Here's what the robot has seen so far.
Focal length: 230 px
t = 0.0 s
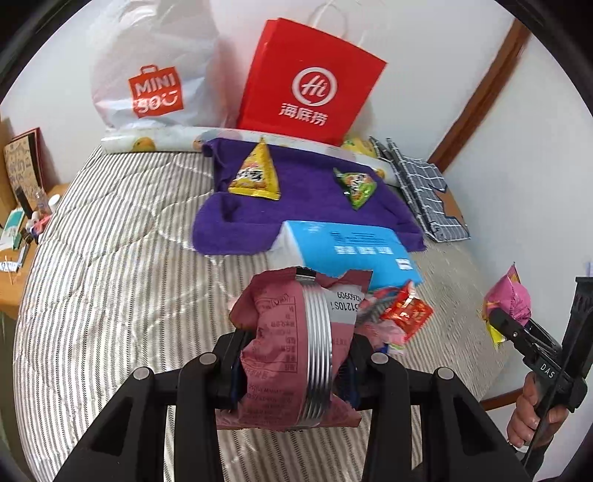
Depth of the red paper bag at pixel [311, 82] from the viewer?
32.8 cm
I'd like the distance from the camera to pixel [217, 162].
29.5 cm
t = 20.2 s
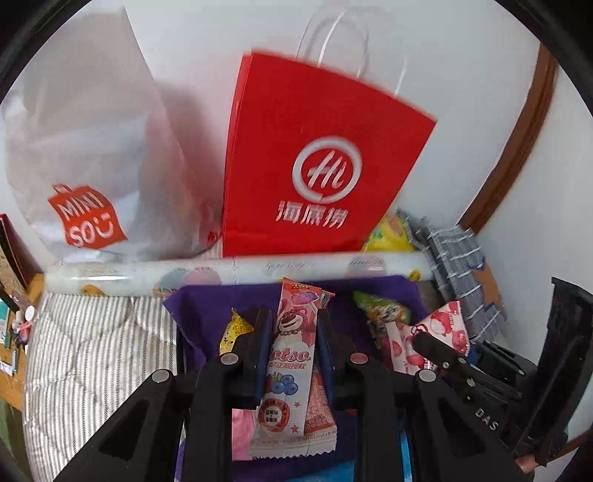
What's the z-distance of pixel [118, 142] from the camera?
13.0 cm
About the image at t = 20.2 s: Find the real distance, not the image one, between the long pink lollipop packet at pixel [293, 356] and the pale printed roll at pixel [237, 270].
17.4 cm
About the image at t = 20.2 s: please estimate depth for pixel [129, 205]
17.5 cm
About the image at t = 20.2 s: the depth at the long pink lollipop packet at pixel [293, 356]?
9.5 cm
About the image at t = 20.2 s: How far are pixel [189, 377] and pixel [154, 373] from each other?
1.4 cm
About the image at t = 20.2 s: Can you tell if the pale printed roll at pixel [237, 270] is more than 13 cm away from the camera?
yes
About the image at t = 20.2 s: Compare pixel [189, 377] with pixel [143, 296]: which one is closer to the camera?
pixel [189, 377]
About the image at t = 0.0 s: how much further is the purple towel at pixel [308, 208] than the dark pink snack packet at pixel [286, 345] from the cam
26.0 cm
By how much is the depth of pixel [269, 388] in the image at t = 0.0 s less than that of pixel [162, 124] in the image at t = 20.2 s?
10.9 cm
